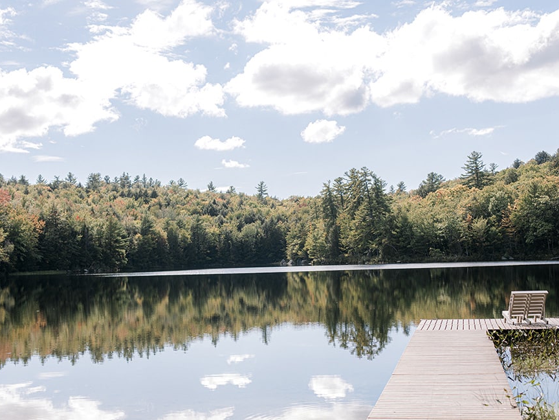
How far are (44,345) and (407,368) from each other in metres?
12.6

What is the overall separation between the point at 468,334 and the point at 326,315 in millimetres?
10385

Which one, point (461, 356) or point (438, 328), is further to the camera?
point (438, 328)

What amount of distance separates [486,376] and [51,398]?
342 inches

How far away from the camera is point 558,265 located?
186 ft

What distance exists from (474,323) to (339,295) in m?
17.0

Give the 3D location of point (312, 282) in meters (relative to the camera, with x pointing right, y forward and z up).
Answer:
(2.61, 47.47, -5.76)

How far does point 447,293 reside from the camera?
30838 mm

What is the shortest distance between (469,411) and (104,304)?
27.4m

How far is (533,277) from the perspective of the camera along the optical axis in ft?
130

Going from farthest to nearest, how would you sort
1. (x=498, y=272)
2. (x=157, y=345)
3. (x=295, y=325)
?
(x=498, y=272), (x=295, y=325), (x=157, y=345)

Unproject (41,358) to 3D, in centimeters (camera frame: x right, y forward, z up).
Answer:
(-680, 1696, -422)

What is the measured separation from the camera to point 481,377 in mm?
10410

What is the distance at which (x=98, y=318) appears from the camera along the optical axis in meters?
26.1

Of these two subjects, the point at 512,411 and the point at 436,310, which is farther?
the point at 436,310

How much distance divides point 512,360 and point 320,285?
29.8 metres

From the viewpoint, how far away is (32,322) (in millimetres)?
24973

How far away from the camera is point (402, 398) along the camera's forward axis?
9.23 metres

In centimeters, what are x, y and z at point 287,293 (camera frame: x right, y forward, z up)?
(50, 3669, -517)

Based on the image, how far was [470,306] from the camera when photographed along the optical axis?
24.0 m

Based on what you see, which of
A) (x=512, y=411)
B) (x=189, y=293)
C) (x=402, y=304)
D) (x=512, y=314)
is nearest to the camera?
(x=512, y=411)

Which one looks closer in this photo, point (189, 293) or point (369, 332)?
point (369, 332)

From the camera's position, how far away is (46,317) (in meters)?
26.8
